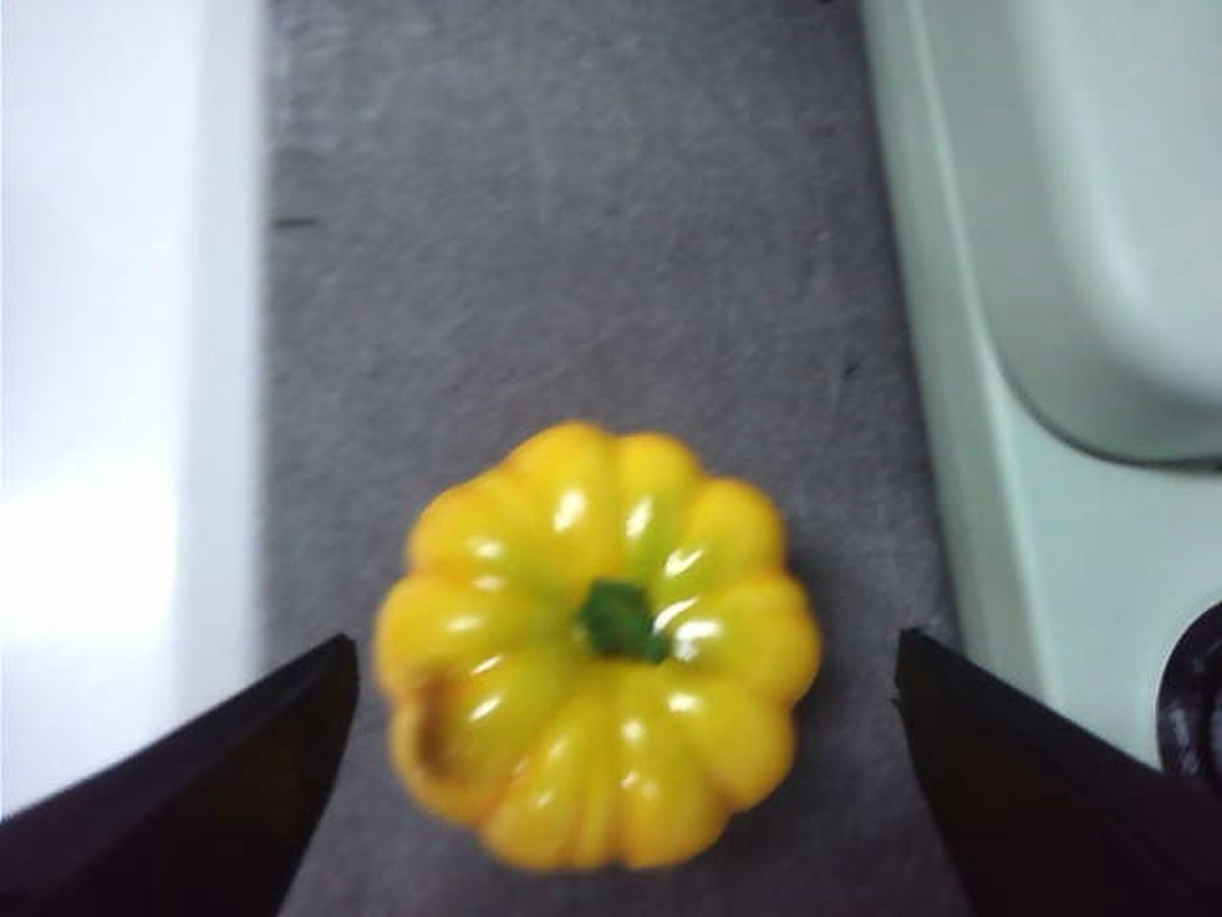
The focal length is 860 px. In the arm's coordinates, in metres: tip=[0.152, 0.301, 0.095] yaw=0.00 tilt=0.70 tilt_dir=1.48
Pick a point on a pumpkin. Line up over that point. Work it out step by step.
Pumpkin: at (596, 640)
Spot straight below the gripper: (622, 673)
Offset right in the picture ≈ -0.005 m
Offset up in the picture ≈ 0.005 m
Picture right, in the arm's axes = (cos(yaw), sin(yaw)) = (cos(0.00), sin(0.00)) = (1.000, 0.000)
Picture up, in the arm's axes = (-sin(yaw), cos(yaw)) = (0.000, 1.000)
Move = offset right × picture right + offset up × picture up = -0.005 × (1.000, 0.000) + 0.005 × (0.000, 1.000) = (-0.005, 0.005) m
Goal = tip + move = (0.152, 0.301) + (-0.005, 0.005) = (0.147, 0.306) m
Distance to move = √((-0.005)² + 0.005²) = 0.007 m
Already lined up (within 0.02 m)? 0.007 < 0.02, so yes
